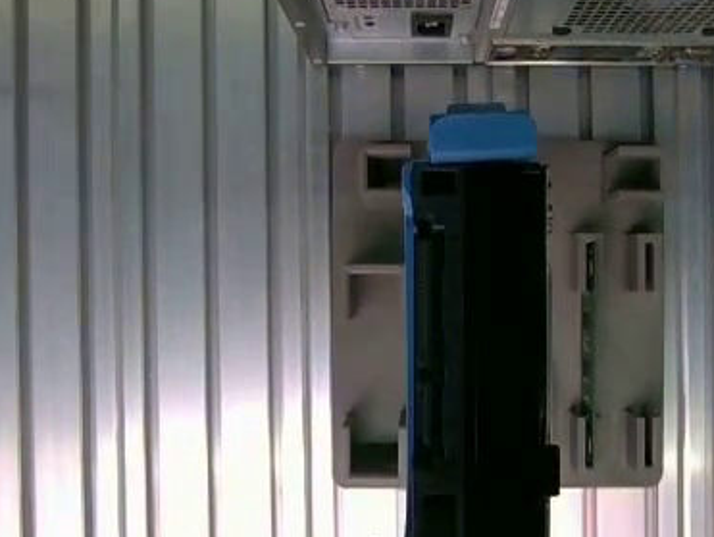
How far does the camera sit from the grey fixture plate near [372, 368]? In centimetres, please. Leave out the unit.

47.5

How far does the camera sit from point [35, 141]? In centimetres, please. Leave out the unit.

50.3

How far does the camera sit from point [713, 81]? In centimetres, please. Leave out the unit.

46.7

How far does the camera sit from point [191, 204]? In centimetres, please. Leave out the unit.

49.5

